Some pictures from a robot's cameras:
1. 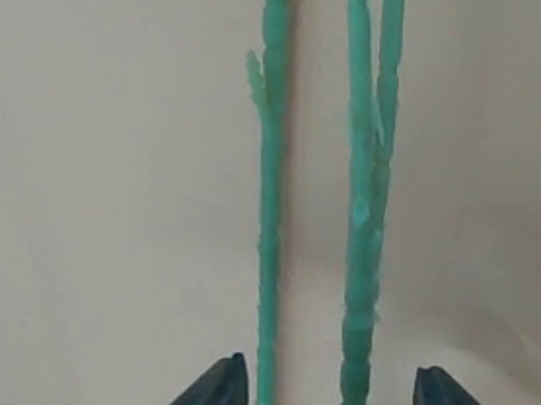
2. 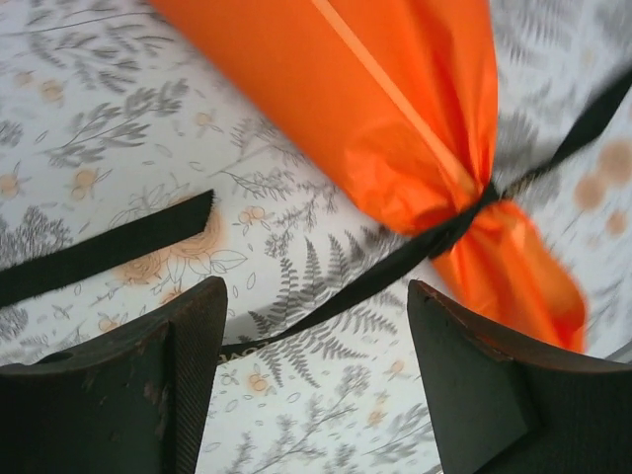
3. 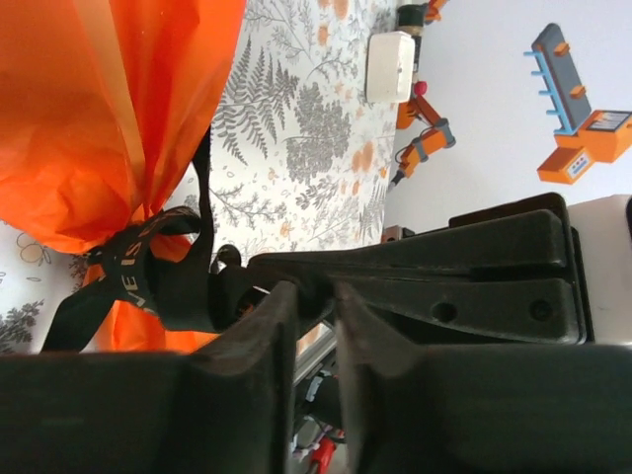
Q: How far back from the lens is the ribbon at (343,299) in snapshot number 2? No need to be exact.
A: around 29 centimetres
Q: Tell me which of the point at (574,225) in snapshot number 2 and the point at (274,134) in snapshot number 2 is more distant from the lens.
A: the point at (574,225) in snapshot number 2
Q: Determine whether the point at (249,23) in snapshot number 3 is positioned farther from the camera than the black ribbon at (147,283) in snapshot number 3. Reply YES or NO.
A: YES
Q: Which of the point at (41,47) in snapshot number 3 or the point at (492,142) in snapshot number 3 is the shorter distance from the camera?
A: the point at (41,47) in snapshot number 3
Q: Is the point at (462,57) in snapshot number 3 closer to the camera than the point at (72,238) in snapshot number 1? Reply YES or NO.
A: NO
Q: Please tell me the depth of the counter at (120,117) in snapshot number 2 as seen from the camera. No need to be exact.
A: around 27 centimetres
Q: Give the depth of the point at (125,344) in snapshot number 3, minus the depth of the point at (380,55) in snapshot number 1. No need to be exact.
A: 6 centimetres
